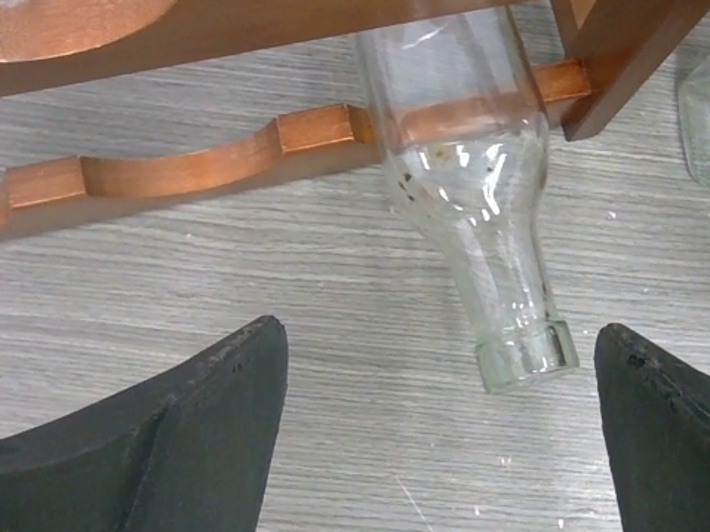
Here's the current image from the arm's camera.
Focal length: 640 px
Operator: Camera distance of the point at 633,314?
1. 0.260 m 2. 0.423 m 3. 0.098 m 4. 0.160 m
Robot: 1
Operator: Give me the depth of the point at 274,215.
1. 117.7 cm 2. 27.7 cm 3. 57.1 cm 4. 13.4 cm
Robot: 2
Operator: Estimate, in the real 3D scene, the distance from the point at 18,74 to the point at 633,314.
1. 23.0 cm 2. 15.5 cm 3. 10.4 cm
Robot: 1
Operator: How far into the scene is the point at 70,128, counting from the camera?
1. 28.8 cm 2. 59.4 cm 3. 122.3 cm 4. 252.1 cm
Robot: 1
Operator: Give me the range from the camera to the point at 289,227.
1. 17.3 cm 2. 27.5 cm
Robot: 2
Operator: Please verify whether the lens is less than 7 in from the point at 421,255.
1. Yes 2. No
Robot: 2
